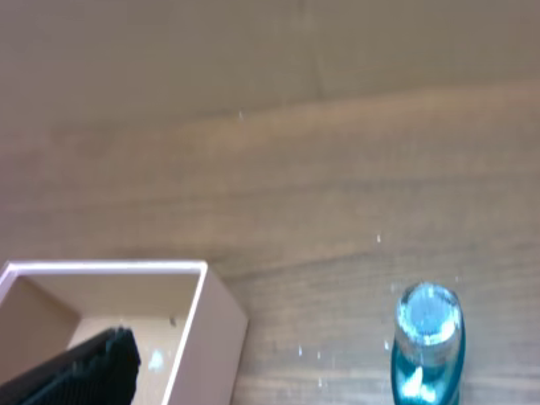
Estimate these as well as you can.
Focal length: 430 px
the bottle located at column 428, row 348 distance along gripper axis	7.8 cm.
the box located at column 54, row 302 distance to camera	40.5 cm.
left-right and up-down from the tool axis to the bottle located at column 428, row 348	4.2 cm to the right, then 7.4 cm down.
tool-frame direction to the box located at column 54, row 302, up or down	Down.
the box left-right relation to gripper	Left.
